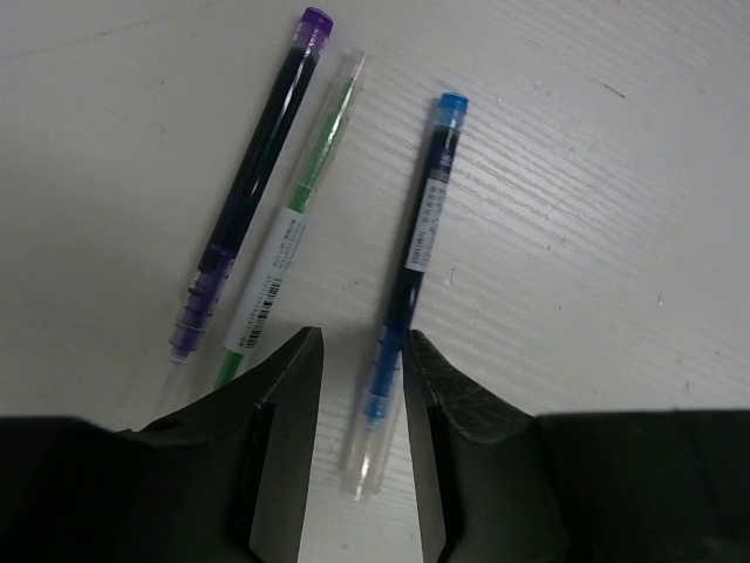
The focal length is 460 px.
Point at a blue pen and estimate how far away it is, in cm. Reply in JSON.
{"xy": [366, 458], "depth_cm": 16.8}
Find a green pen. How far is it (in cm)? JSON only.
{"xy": [287, 228], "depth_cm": 14.4}
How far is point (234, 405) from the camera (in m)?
0.084
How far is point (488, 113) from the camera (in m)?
0.155
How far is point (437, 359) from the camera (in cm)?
11.1
